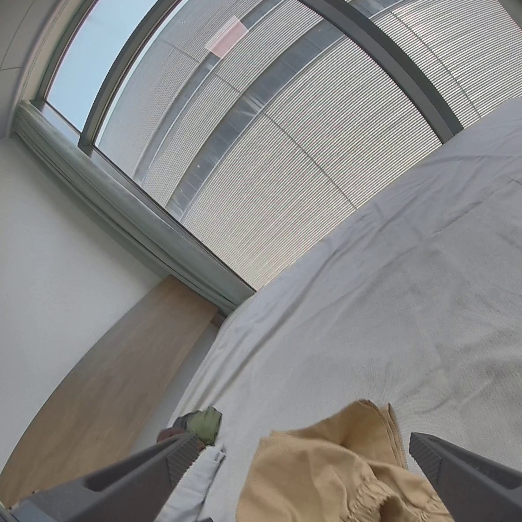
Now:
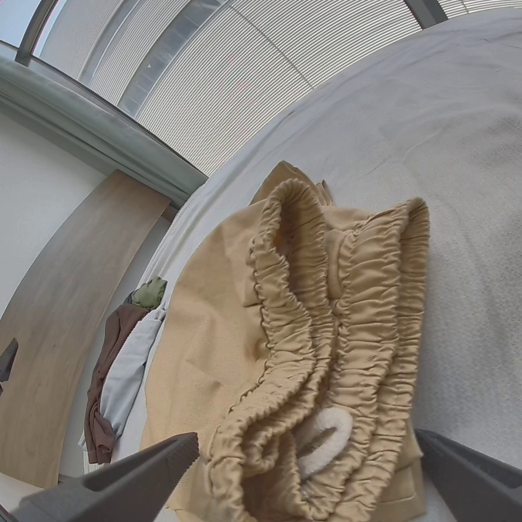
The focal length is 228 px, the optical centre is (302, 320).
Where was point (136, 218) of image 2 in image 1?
[186, 324]
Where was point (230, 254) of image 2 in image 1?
[317, 486]
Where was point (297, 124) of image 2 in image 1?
[344, 275]
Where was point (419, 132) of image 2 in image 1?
[472, 371]
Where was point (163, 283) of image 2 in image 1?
[219, 416]
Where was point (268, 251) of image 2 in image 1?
out of view
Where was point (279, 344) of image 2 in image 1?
out of view
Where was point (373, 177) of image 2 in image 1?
[432, 419]
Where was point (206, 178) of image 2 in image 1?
[250, 292]
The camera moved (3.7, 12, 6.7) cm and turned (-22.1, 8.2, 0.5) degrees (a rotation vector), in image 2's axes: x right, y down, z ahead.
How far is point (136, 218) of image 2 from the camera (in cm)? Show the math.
In image 1: (186, 324)
Lens distortion: too large to triangulate
Depth ≈ 97.2 cm
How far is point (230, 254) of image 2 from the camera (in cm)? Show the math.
In image 1: (317, 486)
Lens distortion: too large to triangulate
Depth ≈ 15.8 cm
